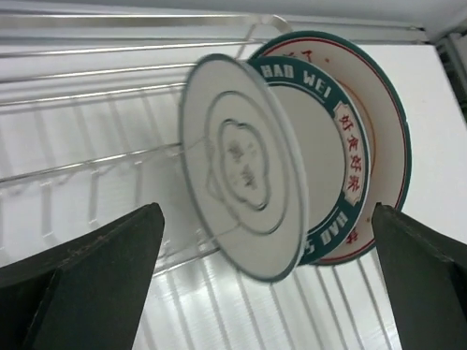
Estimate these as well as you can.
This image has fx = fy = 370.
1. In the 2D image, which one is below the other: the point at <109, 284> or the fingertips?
In the 2D image, the point at <109, 284> is below the fingertips.
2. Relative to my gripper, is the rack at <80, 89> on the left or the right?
Left.
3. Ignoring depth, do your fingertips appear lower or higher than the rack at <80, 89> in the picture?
The fingertips are lower in the picture.
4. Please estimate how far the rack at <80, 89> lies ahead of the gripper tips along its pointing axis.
0.195 m from the fingertips.
